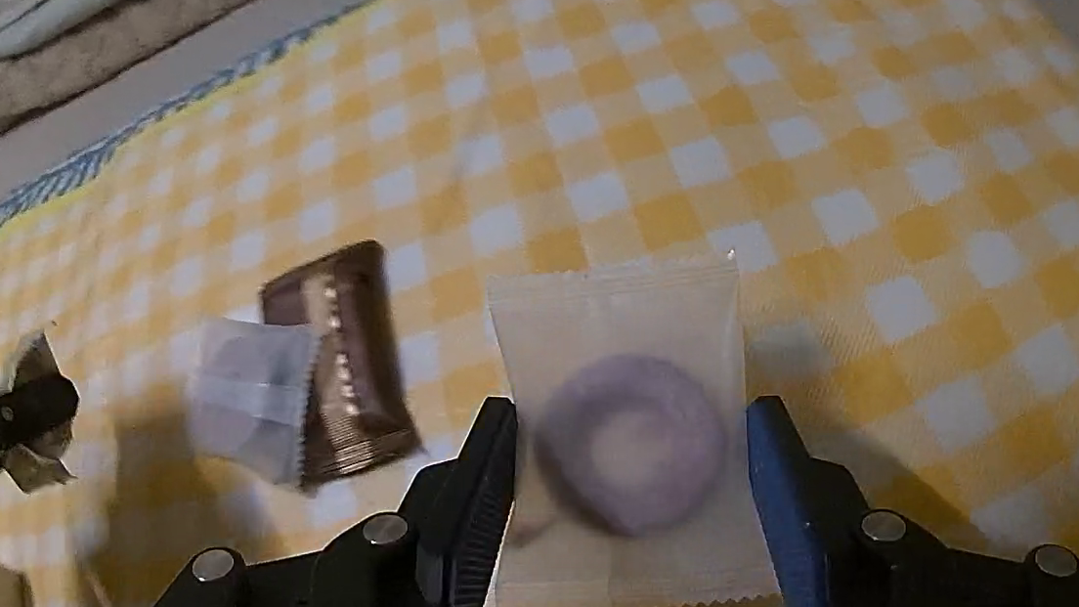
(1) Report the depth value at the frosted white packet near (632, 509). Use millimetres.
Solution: Depth: 113 mm.
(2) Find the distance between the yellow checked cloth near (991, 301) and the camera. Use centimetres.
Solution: Roughly 17.0 cm.
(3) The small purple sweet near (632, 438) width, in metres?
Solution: 0.037 m, roughly.
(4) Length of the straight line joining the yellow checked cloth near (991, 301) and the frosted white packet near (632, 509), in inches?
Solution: About 5.3 in, straight-line.
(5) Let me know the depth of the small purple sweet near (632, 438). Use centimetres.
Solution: The camera is 11.7 cm from the small purple sweet near (632, 438).
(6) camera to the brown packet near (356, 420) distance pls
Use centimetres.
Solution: Roughly 17.9 cm from the viewpoint.
